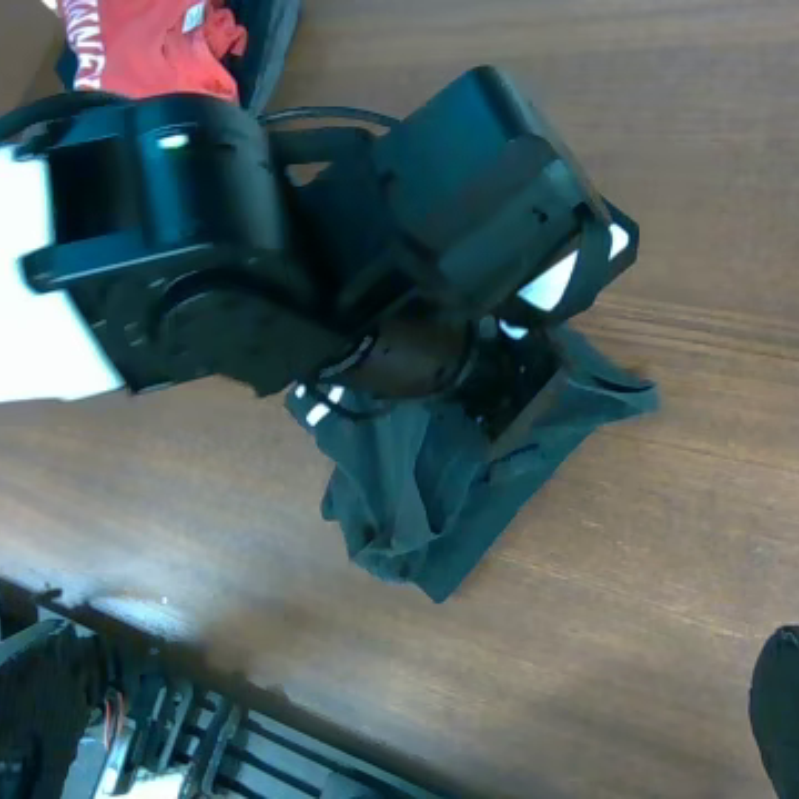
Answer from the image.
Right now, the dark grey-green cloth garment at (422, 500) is 15.8 in from the gripper tips.
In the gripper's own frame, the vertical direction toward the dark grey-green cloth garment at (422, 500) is down.
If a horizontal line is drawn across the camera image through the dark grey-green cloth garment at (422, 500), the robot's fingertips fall below it.
